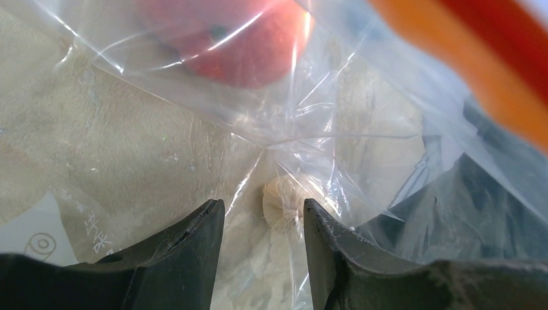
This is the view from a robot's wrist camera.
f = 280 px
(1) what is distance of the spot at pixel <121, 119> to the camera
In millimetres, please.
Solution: approx. 132 millimetres
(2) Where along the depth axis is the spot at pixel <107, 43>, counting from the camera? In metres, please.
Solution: approx. 0.126 metres
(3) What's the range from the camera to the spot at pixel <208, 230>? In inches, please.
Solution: approx. 4.4 inches
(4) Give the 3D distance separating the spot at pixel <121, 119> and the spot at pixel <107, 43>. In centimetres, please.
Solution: approx. 3.4 centimetres
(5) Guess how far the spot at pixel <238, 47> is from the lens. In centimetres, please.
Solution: approx. 17.5 centimetres
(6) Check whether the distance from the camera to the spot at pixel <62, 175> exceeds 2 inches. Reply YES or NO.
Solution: YES
